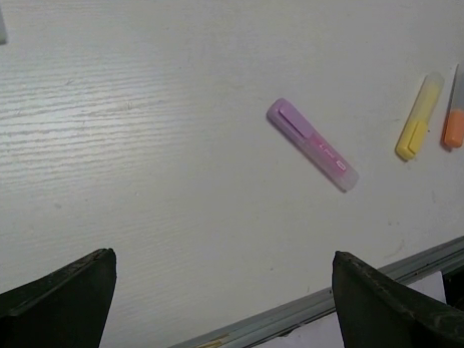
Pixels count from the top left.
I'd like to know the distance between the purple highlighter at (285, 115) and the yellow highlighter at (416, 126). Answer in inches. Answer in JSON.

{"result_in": 7.0}

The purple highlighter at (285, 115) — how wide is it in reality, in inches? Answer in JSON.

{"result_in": 0.9}

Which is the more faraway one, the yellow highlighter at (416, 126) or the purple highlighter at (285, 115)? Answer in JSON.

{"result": "yellow highlighter"}

